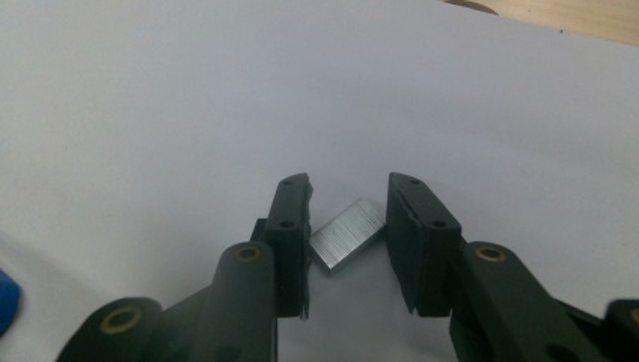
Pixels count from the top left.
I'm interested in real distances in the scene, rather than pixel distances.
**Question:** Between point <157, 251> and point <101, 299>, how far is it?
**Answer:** 2.1 cm

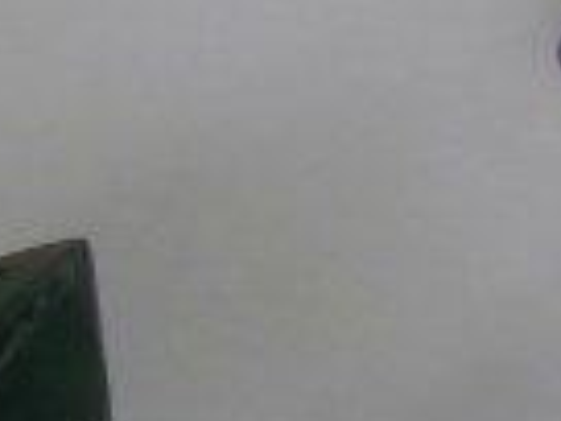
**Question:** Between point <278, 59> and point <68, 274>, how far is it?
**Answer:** 13.7 cm

